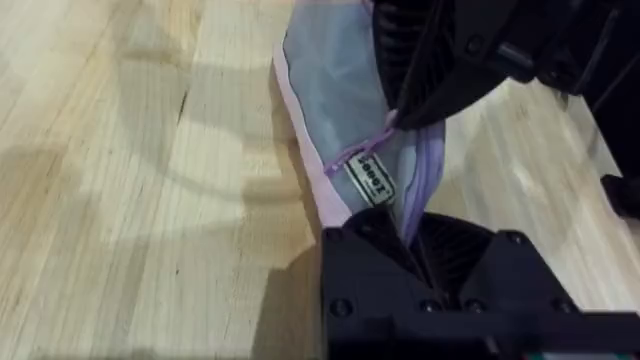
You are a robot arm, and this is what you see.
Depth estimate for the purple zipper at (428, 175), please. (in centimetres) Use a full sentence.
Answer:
The distance between the lens and the purple zipper at (428, 175) is 19 centimetres.
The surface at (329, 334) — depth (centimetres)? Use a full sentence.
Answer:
The range from the camera to the surface at (329, 334) is 11 centimetres.
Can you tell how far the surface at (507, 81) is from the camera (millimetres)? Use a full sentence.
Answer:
The range from the camera to the surface at (507, 81) is 399 millimetres.
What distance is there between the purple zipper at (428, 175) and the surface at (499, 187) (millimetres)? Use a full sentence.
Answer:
A string stretched from the purple zipper at (428, 175) to the surface at (499, 187) would measure 169 millimetres.
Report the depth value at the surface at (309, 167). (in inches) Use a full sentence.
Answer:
The surface at (309, 167) appears at a camera distance of 9 inches.
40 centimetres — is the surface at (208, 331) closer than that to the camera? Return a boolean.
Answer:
true
